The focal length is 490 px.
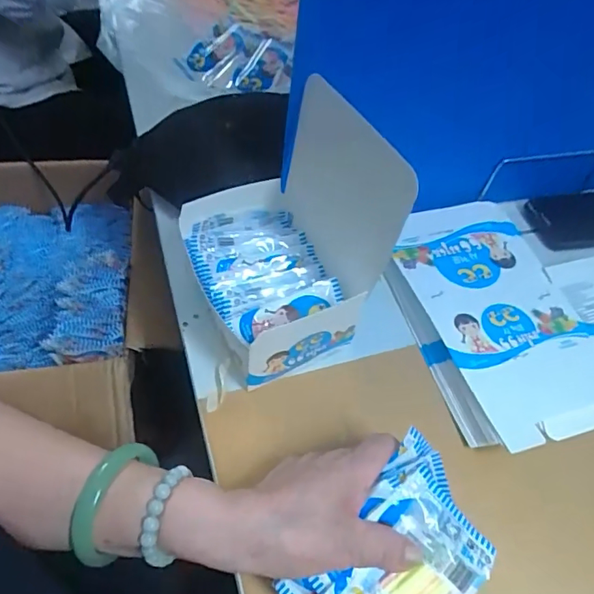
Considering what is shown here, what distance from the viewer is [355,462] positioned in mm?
321

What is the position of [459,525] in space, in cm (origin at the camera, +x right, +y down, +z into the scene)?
(10.8, 15.2, 32.6)

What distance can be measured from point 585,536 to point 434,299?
0.220 metres

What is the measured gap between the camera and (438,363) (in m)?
0.448

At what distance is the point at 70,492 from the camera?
31.4cm

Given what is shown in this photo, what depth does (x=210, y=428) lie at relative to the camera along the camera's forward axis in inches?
15.96

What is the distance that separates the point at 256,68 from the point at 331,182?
1.167ft

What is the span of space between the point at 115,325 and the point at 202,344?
15.3 centimetres

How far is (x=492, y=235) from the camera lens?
1.726 ft

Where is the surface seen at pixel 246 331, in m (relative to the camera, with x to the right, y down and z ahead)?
(-0.041, 0.028, 0.402)

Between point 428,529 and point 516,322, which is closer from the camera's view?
point 428,529

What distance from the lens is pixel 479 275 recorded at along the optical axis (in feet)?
1.606

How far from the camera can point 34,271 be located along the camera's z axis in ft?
2.322

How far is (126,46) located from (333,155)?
0.479 meters

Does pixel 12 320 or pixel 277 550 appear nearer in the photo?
pixel 277 550

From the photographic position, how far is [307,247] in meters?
0.460

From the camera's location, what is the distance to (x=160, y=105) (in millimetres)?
686

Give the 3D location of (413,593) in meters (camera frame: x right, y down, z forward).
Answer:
(0.073, 0.186, 0.308)

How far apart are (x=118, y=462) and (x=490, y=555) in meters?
0.255

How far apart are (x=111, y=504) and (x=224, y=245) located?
236 mm

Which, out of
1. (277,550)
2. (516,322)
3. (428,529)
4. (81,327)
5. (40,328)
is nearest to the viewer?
(277,550)

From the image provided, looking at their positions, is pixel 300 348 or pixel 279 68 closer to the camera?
pixel 300 348

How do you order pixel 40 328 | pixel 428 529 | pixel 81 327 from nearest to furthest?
1. pixel 428 529
2. pixel 81 327
3. pixel 40 328
